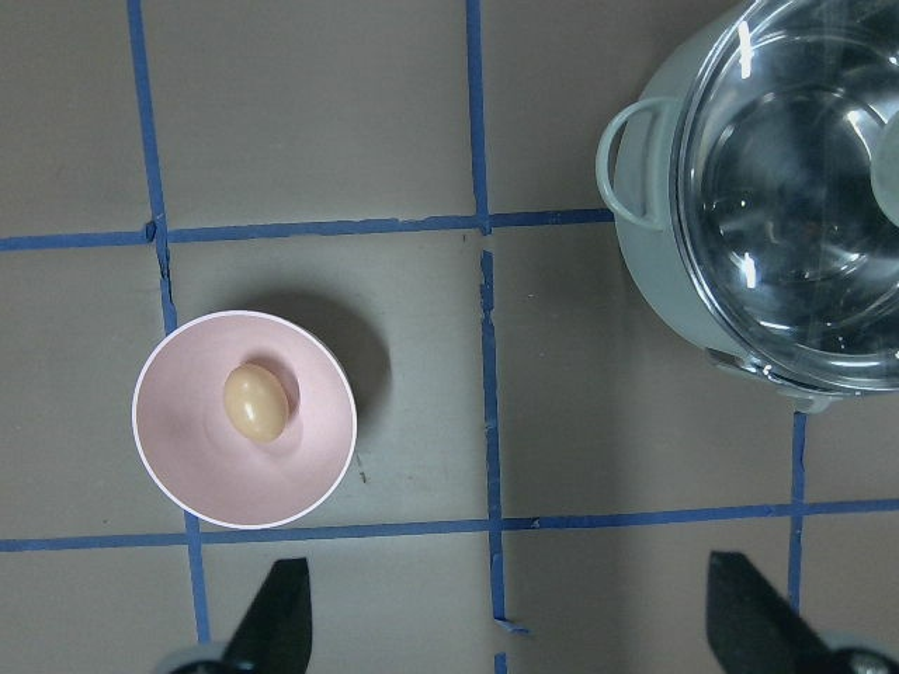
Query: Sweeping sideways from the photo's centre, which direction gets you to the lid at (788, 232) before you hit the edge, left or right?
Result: right
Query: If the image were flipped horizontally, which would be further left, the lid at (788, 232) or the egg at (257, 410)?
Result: the lid
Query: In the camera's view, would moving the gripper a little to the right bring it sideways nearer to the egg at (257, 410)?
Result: no
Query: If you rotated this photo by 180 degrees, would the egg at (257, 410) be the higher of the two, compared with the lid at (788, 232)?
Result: yes
